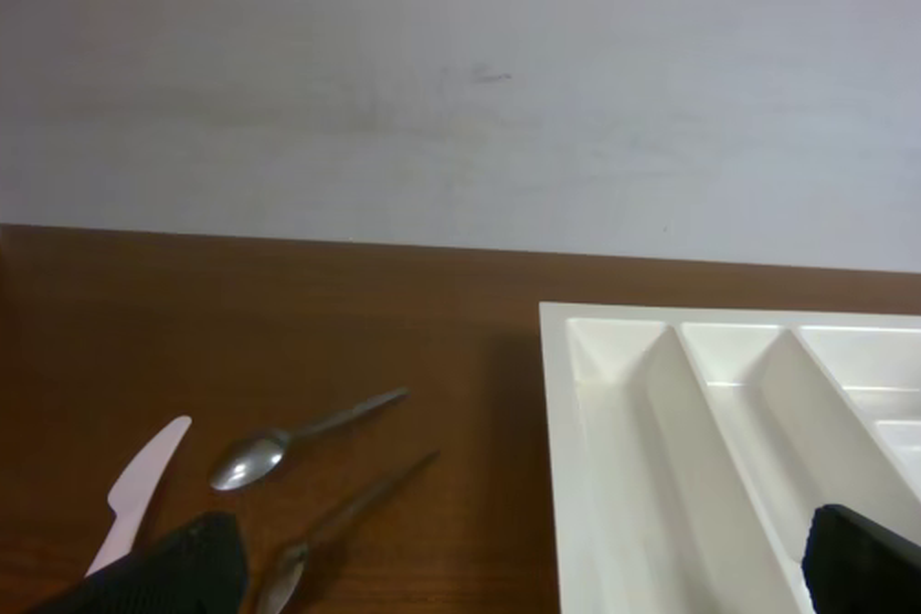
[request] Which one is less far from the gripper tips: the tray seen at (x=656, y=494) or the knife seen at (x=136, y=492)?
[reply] the tray
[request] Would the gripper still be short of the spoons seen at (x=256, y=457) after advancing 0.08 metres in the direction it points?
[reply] yes
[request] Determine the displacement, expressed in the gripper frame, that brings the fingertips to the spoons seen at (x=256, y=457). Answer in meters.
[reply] 0.151 metres left / 0.134 metres down / 0.190 metres forward
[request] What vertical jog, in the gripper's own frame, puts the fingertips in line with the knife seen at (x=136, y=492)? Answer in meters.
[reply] 0.144 metres down
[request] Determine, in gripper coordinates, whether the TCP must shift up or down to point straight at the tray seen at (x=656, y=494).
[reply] down
